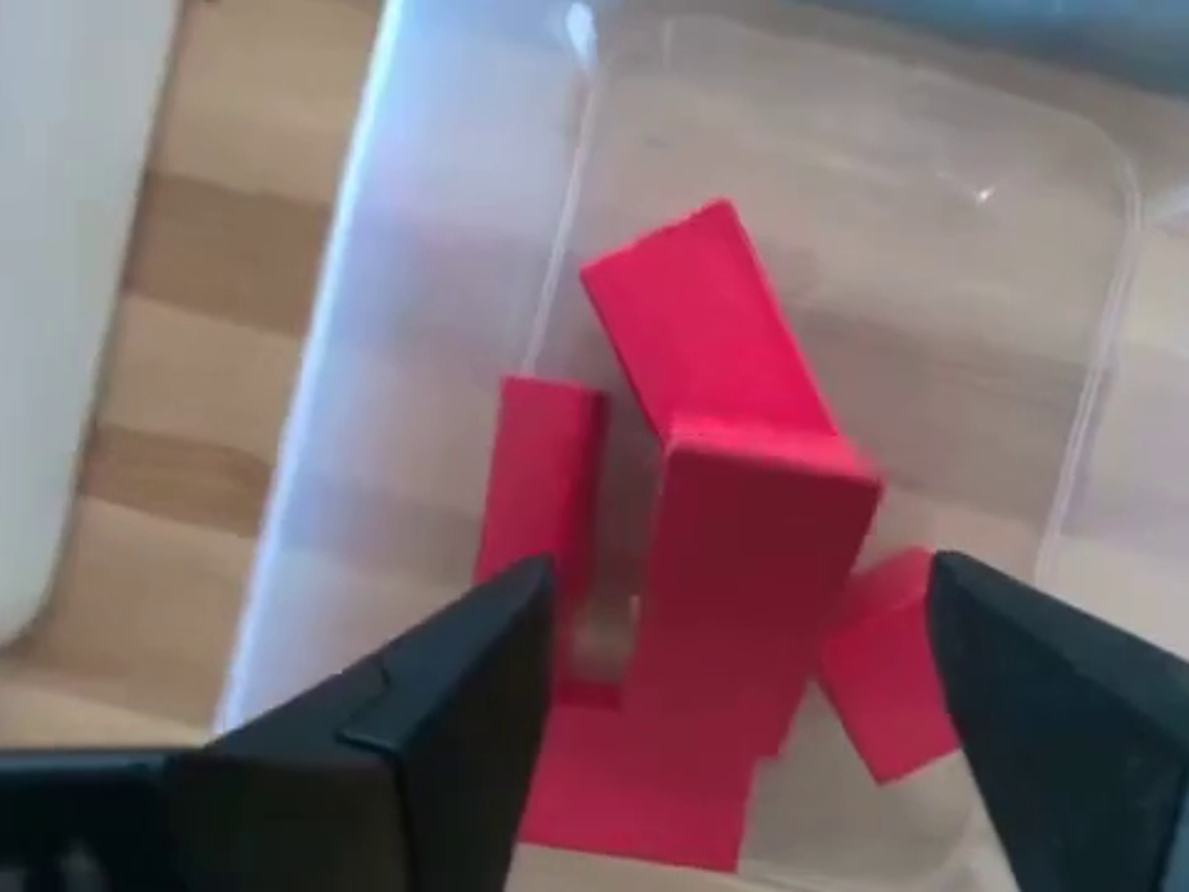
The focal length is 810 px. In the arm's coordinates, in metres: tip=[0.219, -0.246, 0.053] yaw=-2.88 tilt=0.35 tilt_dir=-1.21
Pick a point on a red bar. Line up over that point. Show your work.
Red bar: pixel (764, 536)
Where the gripper would land: (749, 578)
Gap right in the image ≈ 0.002 m
Gap up in the image ≈ 0.006 m
Image right, in the arm's axes = (cos(yaw), sin(yaw)) = (cos(-2.88), sin(-2.88)) = (-0.966, -0.259)
Image up, in the arm's axes = (-sin(yaw), cos(yaw)) = (0.259, -0.966)
Move = gap right × image right + gap up × image up = 0.002 × (-0.966, -0.259) + 0.006 × (0.259, -0.966) = (0.000, -0.006) m
New position = tip + move = (0.219, -0.246) + (0.000, -0.006) = (0.219, -0.252) m
Length of the move = √(0.000² + (-0.006)²) = 0.006 m
Lined up to begin with (within 0.02 m)? 0.006 < 0.02, so yes
